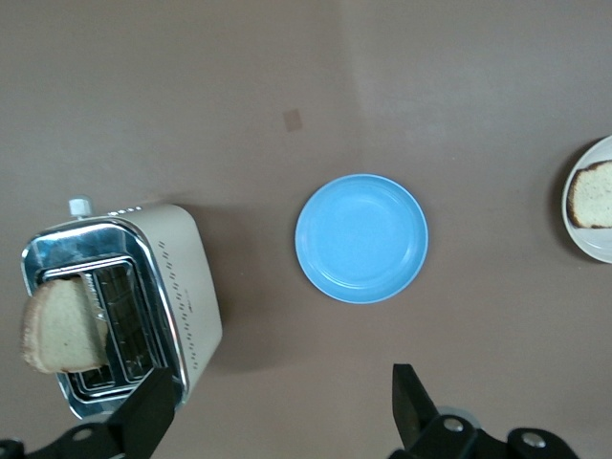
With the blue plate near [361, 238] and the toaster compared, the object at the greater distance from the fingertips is the blue plate.
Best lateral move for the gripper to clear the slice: right.
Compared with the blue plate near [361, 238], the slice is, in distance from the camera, closer.
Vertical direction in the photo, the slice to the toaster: up.
